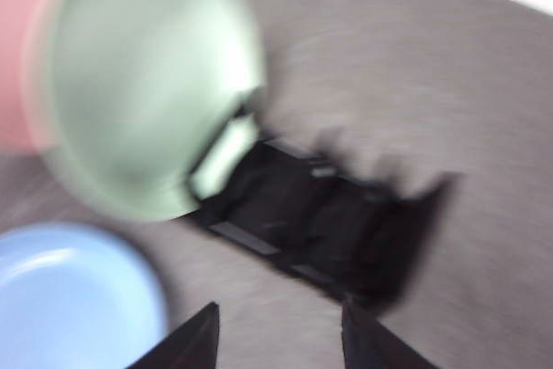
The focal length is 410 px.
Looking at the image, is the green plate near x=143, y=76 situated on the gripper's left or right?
left
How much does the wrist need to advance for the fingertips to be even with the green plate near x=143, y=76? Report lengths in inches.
9.6 in
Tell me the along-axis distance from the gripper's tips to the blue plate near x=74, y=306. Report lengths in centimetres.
18.7 cm
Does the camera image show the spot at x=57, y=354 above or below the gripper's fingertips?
below
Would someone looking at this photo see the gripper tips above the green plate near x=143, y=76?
no
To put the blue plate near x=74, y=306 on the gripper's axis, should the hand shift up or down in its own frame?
down
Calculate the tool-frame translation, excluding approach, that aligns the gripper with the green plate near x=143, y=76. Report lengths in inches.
left 4.3 in / up 2.3 in
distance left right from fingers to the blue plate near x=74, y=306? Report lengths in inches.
left 6.7 in
